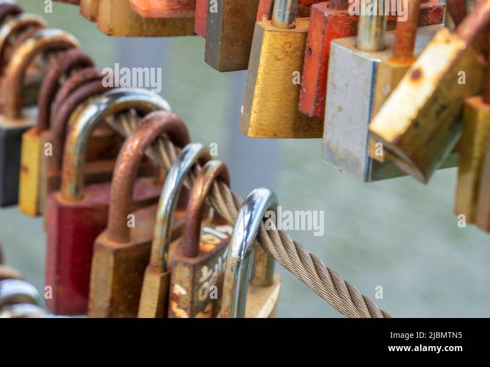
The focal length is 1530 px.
What's the length of the vector from the padlock body at pixel (430, 105) to the padlock at pixel (372, 53), in meters?
0.030 meters

Compute the depth of the padlock body at pixel (430, 105) in camera coordinates. (Unit: meters)
0.403 meters

Does the padlock body at pixel (430, 105) have a width larger than 0.016 meters?
yep

camera to the padlock at pixel (372, 53) distance pls
(Unit: meters)
0.427 meters

